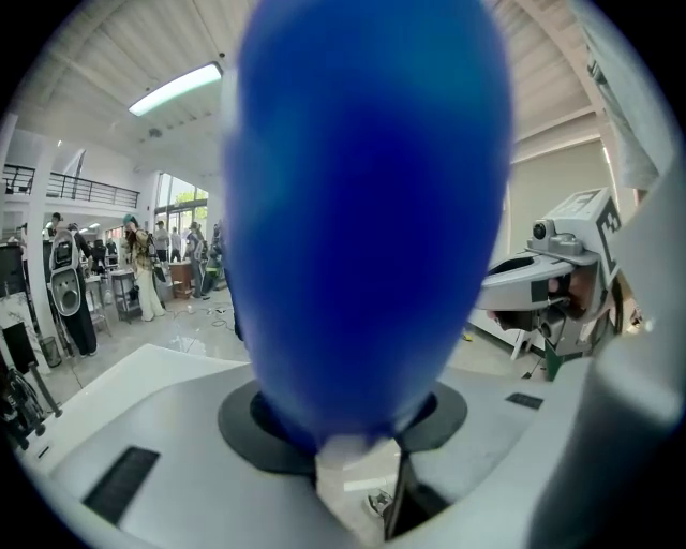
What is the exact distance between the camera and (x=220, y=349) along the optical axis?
1.37 meters

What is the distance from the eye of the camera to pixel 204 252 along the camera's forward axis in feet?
8.66

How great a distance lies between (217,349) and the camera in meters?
1.35

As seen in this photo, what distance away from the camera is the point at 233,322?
197.2 cm

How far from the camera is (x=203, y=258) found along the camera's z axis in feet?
8.69
